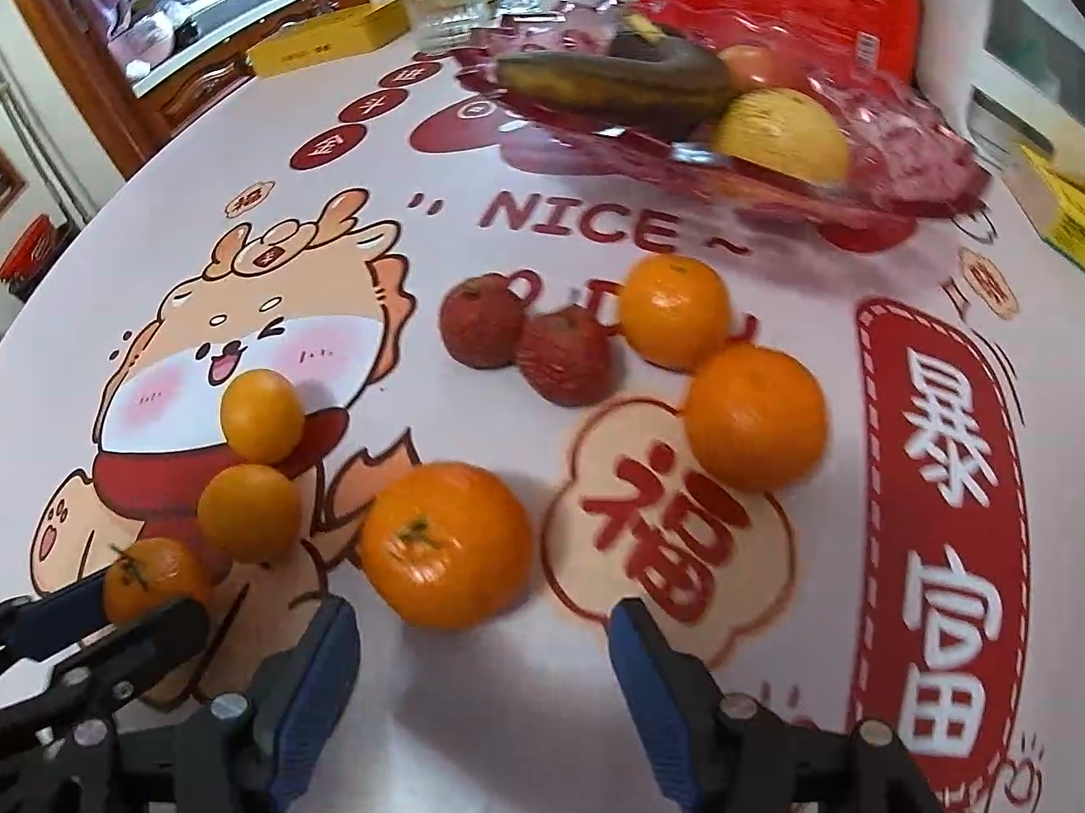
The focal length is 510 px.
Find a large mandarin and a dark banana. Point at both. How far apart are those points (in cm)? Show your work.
Large mandarin: pixel (446, 542), depth ~ 11.6 cm
Dark banana: pixel (611, 79), depth ~ 13.2 cm
Offset across the image ~ 16.3 cm
Depth offset = 13.2 - 11.6 = 1.6 cm
Distance = sqrt(offset across the image**2 + depth offset**2) = sqrt(16.3**2 + 1.6**2) = 16.4 cm
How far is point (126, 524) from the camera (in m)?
0.18
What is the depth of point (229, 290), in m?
0.23
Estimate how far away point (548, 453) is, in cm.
16.1
